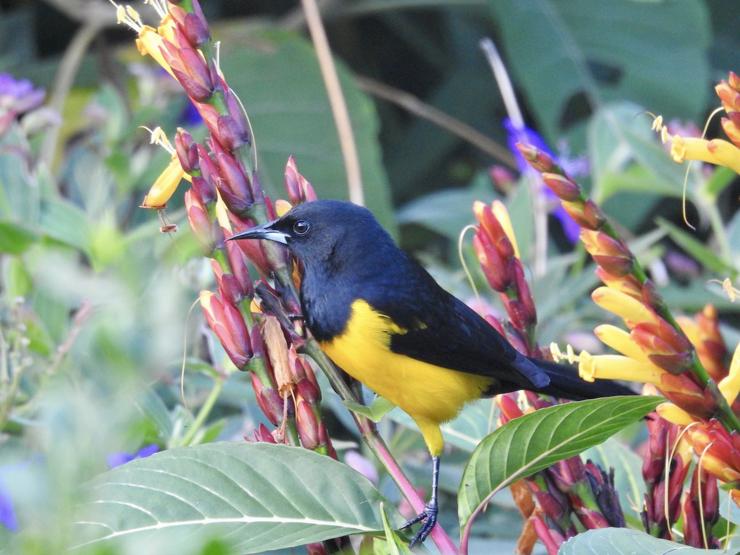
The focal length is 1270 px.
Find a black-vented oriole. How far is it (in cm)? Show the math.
Location: (404, 327)
Edges: (274, 221), (588, 398)
Apparent size = √((588 − 274)² + (398 − 221)²) = 360 px
Physical size ≈ 16.2 cm
Distance from the camera = focal length × physical size / apparent size = 1270 × 16.2 / 360 = 57.1 cm
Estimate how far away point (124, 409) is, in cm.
30.7
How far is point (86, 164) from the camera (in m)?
0.850
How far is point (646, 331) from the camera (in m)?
0.474
